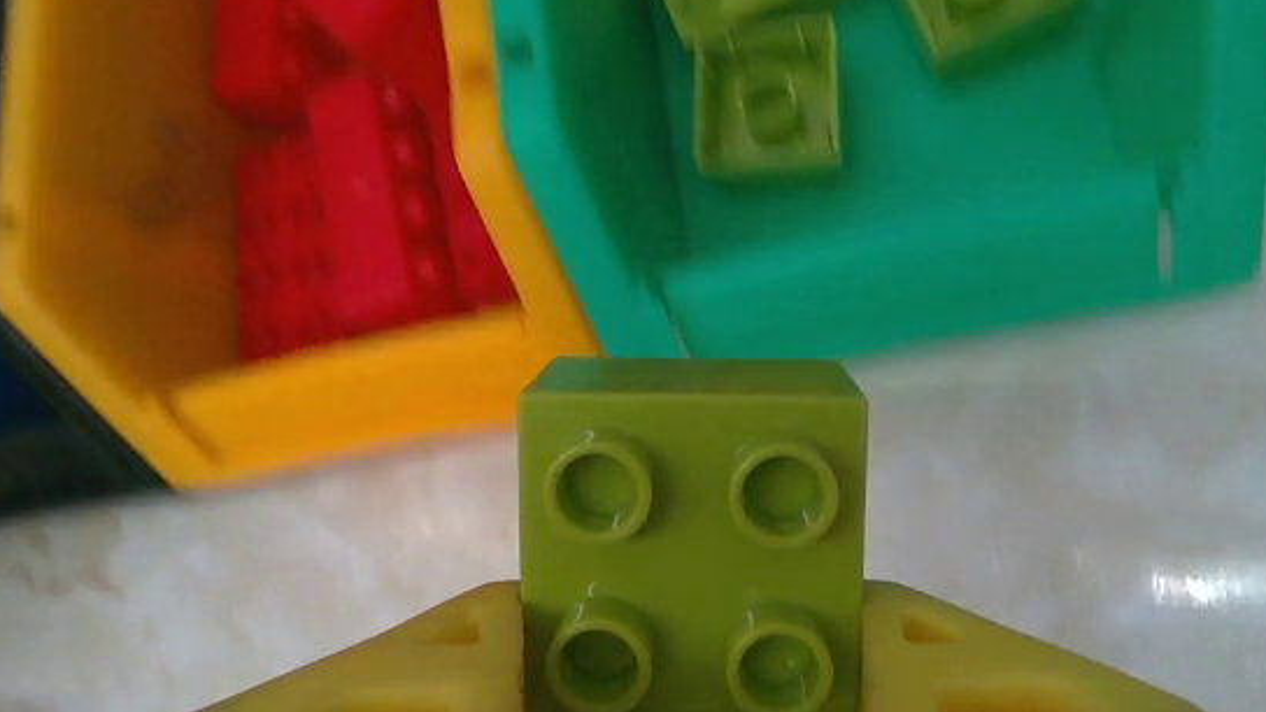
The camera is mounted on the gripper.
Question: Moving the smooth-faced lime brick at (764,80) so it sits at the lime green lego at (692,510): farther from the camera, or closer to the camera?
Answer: Closer

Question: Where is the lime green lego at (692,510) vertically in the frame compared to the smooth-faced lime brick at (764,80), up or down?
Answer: Down

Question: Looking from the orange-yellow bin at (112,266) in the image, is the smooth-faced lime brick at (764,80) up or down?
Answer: Up

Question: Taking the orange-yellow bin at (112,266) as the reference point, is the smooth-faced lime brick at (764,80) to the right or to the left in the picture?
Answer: Right

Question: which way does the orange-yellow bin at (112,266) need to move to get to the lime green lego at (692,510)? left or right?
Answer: Right

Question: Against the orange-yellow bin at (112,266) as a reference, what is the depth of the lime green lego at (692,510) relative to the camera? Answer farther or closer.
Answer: Closer

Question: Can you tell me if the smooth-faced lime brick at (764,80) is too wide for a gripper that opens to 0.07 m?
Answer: No

